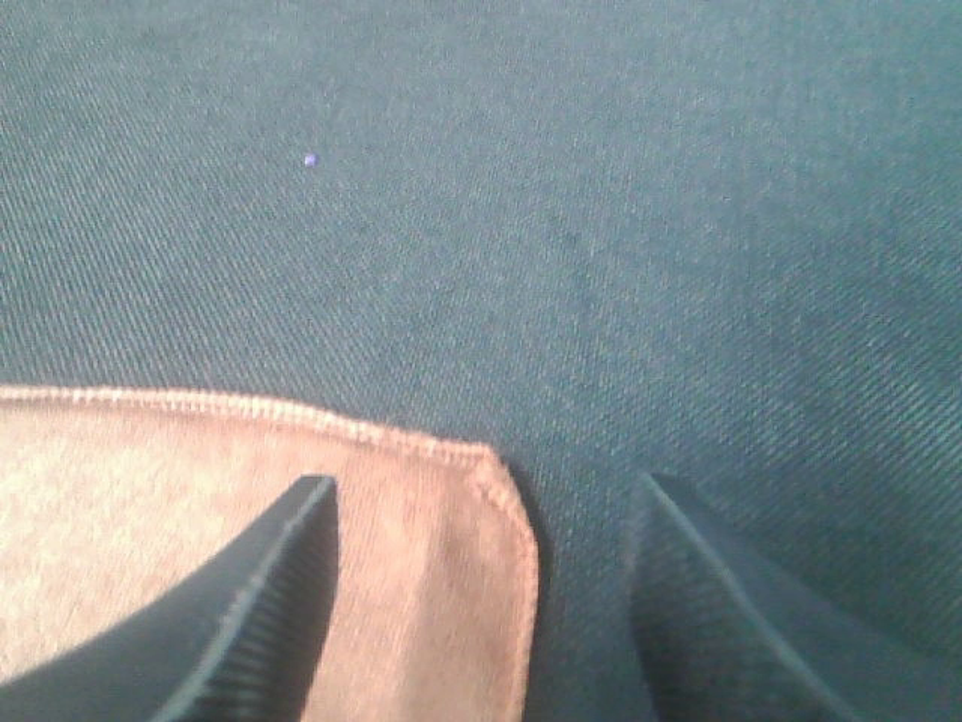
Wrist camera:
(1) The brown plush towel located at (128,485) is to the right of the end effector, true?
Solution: no
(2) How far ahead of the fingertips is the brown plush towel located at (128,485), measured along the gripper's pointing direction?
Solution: The brown plush towel located at (128,485) is 1.4 inches ahead.
